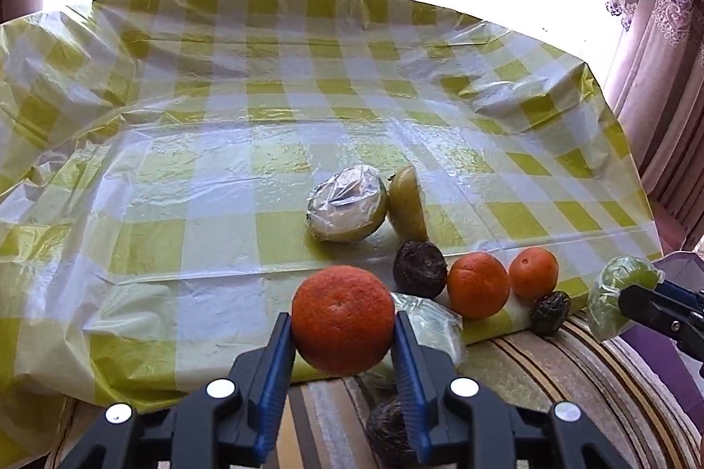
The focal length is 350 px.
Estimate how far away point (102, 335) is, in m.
0.168
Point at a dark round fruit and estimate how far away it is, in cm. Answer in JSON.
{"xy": [389, 431], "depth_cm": 13.2}
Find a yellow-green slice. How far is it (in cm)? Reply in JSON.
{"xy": [407, 205], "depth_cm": 24.1}
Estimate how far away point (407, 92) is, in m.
0.552
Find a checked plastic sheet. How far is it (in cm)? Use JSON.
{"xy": [176, 182], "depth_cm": 29.4}
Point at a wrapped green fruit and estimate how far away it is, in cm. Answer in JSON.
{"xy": [615, 281], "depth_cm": 15.8}
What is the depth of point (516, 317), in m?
0.235
